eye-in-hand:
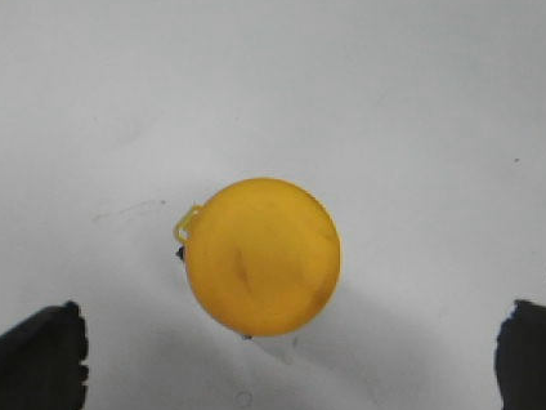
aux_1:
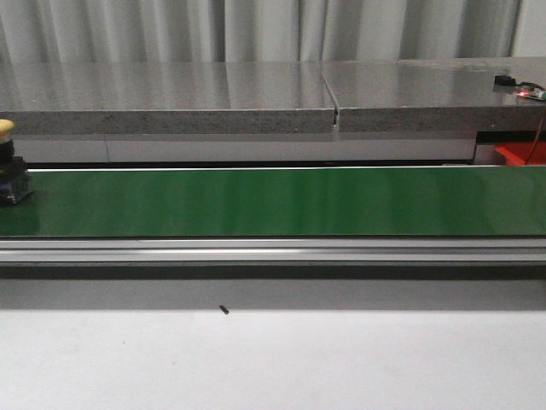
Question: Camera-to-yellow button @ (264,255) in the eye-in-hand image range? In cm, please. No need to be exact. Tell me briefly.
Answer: Roughly 15 centimetres from the viewpoint.

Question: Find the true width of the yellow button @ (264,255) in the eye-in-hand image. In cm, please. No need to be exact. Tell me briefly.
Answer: Around 4 centimetres across.

